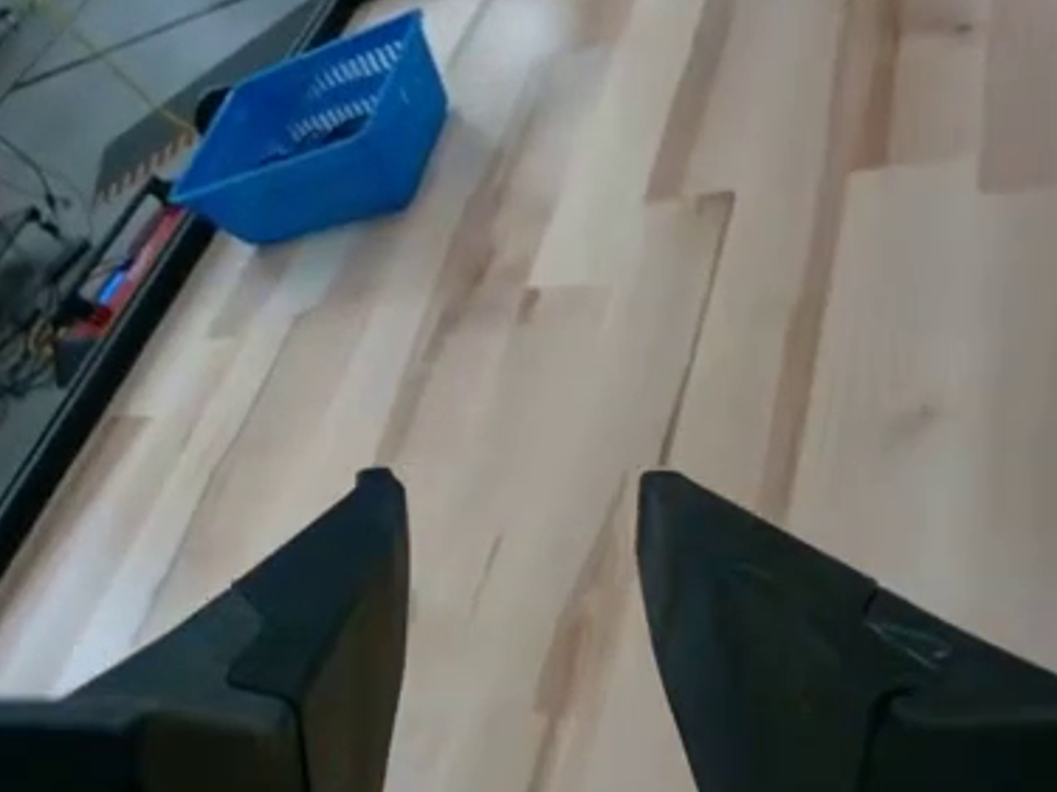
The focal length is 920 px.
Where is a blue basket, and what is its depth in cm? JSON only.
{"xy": [373, 116], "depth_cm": 46.2}
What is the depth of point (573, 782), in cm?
26.0
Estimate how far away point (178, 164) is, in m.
3.085
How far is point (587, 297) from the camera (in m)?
0.380
